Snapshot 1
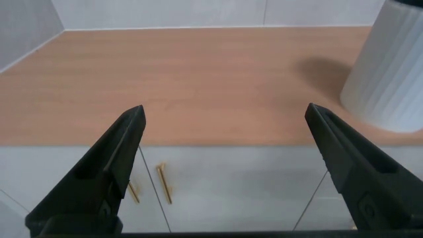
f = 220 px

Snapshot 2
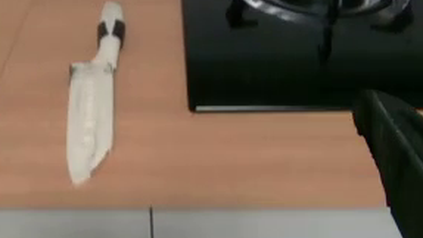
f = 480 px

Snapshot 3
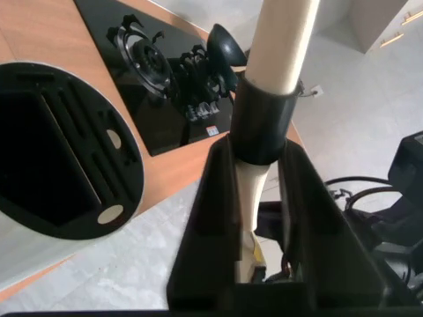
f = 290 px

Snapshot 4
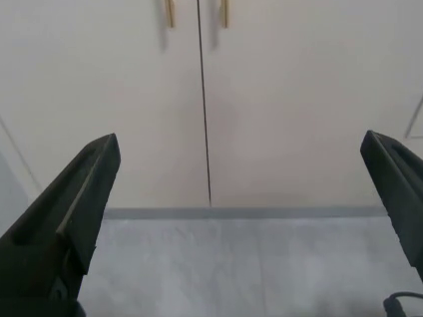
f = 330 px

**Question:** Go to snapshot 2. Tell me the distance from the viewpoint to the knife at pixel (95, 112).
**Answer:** approx. 16.0 inches

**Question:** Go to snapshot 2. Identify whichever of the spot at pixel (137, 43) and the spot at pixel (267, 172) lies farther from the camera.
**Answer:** the spot at pixel (137, 43)

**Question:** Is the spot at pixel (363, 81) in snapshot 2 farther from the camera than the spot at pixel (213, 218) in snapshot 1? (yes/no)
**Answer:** no

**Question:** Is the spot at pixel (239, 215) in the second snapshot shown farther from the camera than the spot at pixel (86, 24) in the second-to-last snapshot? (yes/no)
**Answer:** no

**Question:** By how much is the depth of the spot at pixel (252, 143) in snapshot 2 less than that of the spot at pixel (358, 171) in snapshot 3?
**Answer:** 59.8 inches

